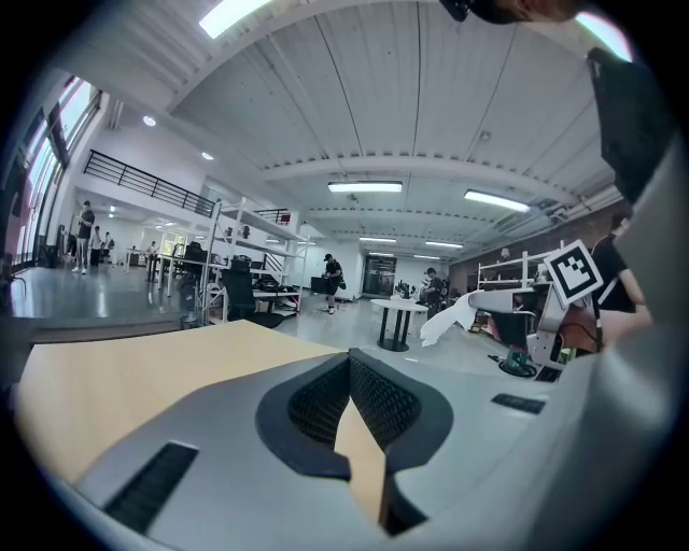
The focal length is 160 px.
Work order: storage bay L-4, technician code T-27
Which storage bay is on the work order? Bay L-4
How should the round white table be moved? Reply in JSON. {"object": "round white table", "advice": "Clear the top first, then lift it with both hands and keep it level."}
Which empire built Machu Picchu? The Inca Empire
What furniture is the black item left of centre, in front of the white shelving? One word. Chair
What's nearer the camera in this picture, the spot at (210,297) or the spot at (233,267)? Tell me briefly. The spot at (233,267) is closer to the camera.
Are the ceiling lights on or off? The ceiling lights are on.
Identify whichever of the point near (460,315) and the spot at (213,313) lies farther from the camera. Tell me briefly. The more distant is the spot at (213,313).
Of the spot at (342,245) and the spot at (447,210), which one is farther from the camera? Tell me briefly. I think the spot at (342,245).
